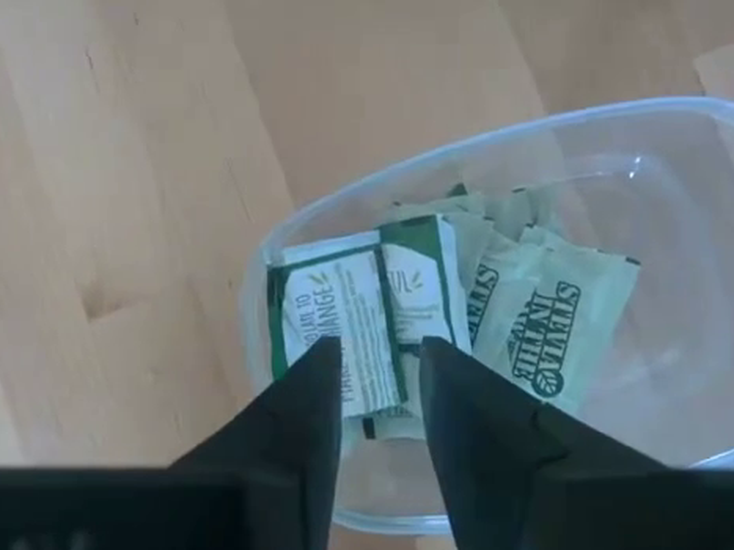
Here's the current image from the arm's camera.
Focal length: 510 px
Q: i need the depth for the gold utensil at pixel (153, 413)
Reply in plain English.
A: The camera can't see the gold utensil from here.
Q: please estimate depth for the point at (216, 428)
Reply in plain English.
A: The camera is 19.2 centimeters from the point at (216, 428).
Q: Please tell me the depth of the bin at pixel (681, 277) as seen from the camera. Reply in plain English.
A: It's roughly 17.4 centimeters from the lens.
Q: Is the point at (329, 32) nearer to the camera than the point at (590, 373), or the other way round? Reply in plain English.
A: The nearer one is the point at (590, 373).
